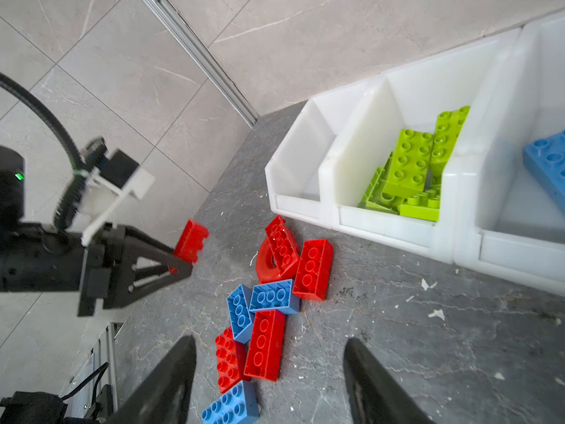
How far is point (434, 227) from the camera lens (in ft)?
0.617

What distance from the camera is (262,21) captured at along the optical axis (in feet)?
1.715

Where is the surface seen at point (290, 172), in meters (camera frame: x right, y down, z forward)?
(0.011, -0.057, 0.372)

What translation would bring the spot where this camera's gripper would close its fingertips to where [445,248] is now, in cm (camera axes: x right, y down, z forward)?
(12.9, -2.5, 9.1)

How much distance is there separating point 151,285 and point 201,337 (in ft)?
0.521

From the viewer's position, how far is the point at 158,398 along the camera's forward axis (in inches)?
2.59

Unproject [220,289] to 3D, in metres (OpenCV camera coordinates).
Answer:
(-0.106, 0.123, 0.398)

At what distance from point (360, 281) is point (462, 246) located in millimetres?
101

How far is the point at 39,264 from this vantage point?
202 mm

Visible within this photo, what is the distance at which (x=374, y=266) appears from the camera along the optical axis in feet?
0.828

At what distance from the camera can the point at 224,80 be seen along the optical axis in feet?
2.413

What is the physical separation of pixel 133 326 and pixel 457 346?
0.608m

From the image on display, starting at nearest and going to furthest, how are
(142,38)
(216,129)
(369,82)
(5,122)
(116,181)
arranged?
(116,181), (369,82), (5,122), (142,38), (216,129)

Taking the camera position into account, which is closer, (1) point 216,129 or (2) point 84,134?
(2) point 84,134

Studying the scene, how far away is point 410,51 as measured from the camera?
42.2 centimetres

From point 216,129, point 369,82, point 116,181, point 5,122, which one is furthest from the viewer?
point 216,129

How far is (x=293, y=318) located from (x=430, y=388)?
139 mm

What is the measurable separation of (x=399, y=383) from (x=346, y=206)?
149 mm

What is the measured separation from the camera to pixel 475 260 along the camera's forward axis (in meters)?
0.172

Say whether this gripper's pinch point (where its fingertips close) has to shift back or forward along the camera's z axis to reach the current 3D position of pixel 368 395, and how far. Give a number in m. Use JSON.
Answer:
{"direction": "back", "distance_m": 0.017}

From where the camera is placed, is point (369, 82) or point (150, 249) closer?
point (150, 249)

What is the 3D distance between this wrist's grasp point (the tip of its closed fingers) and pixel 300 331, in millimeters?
187

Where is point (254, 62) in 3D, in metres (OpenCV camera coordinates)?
(-0.078, -0.375, 0.631)

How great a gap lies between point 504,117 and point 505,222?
3.13 inches

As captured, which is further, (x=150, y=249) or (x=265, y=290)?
(x=265, y=290)

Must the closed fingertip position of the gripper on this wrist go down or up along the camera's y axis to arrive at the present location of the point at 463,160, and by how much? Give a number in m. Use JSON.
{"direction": "up", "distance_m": 0.083}

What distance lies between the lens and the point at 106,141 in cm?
58.3
